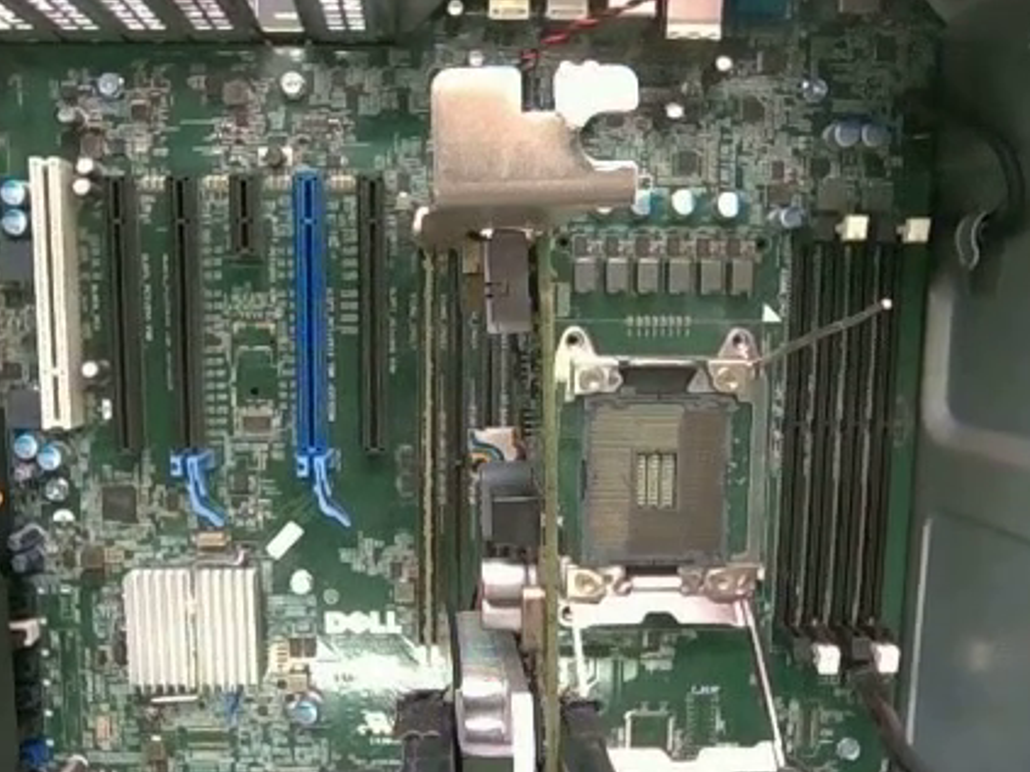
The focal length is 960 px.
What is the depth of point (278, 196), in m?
0.312
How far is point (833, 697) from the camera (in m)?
0.341
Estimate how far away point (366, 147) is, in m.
0.311
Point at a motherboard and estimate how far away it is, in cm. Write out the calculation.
Position in the image: (266, 403)
Edge pixels: (12, 446), (912, 400)
Apparent size = √((912 - 12)² + (446 - 400)²) = 901 px
Physical size ≈ 30.3 cm
Distance from the camera = focal length · physical size / apparent size = 960 · 30.3 / 901 = 32.3 cm
